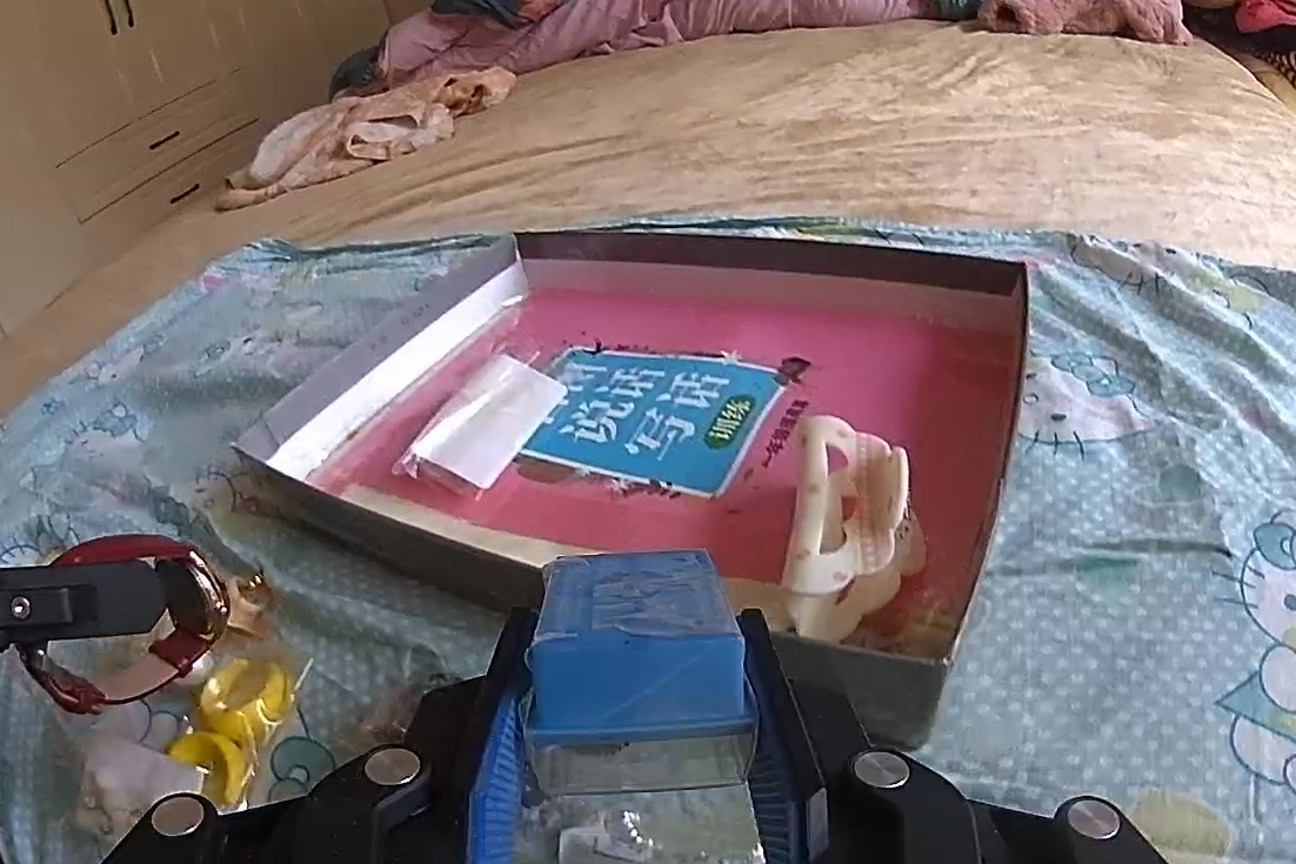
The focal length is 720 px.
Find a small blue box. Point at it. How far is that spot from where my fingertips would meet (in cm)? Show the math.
Where the fingertips would meet: pixel (641, 650), depth ≈ 12.9 cm
Small blue box: pixel (638, 648), depth ≈ 9.9 cm
Forward = object depth - fingertip depth = 9.9 - 12.9 = -3.0 cm
Right of the fingertips ≈ -0.1 cm
Down from the fingertips ≈ -0.9 cm
Distance = √(forward² + right² + down²) = √((-3.0)² + (-0.1)² + (-0.9)²) = 3.1 cm
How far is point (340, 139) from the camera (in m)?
1.014
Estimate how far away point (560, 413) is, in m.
0.321
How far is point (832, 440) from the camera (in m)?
0.230
